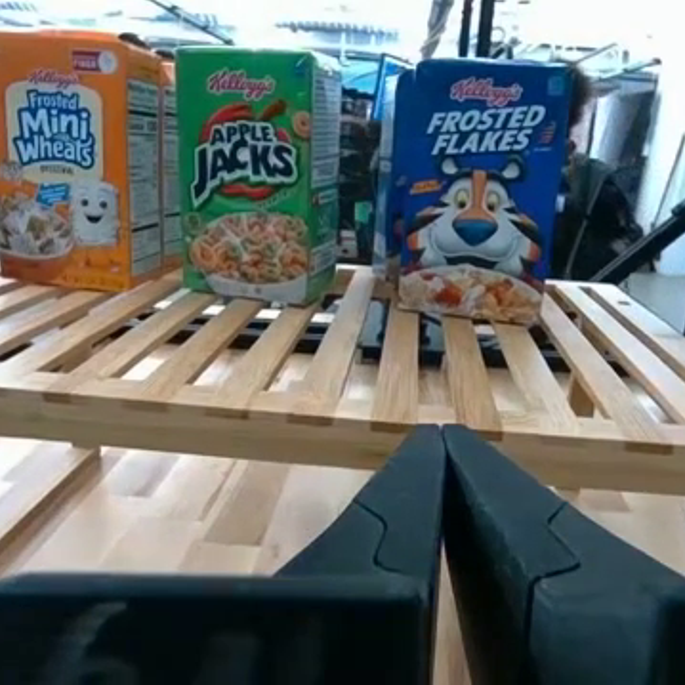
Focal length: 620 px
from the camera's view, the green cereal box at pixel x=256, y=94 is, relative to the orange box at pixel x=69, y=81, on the right.
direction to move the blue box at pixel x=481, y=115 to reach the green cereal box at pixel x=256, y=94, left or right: left
